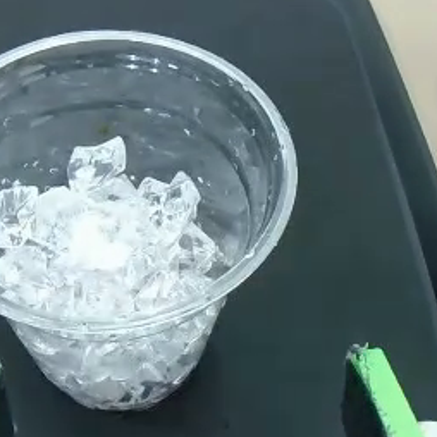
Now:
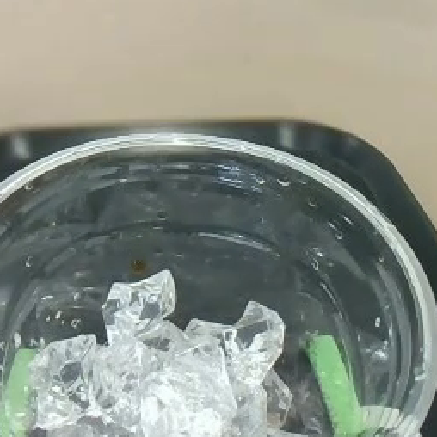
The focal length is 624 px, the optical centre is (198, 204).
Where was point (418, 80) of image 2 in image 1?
out of view
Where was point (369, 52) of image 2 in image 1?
out of view
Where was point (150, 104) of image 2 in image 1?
out of view
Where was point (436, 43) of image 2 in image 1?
out of view
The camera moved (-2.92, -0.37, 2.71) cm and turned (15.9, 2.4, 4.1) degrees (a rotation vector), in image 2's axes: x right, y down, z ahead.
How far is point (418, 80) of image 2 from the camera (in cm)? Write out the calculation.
In image 1: out of view, so can't triangulate
Depth ≈ 46.0 cm
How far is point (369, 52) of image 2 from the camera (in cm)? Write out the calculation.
In image 1: out of view, so can't triangulate
Depth ≈ 49.2 cm
